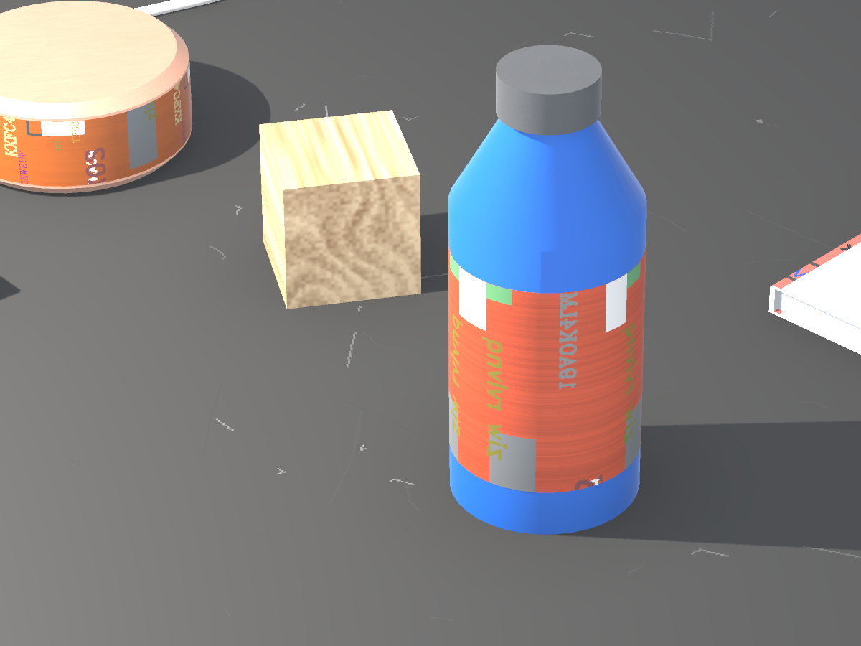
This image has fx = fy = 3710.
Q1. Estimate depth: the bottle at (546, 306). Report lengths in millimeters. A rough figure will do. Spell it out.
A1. One thousand fifty-five millimetres.

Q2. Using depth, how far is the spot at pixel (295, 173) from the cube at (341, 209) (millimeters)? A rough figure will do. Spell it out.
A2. Nineteen millimetres.

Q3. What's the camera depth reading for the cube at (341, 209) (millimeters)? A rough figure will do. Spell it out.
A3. One thousand one hundred ninety-one millimetres.

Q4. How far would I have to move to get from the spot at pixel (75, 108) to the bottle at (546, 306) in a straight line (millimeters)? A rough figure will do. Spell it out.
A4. Two hundred sixty millimetres.

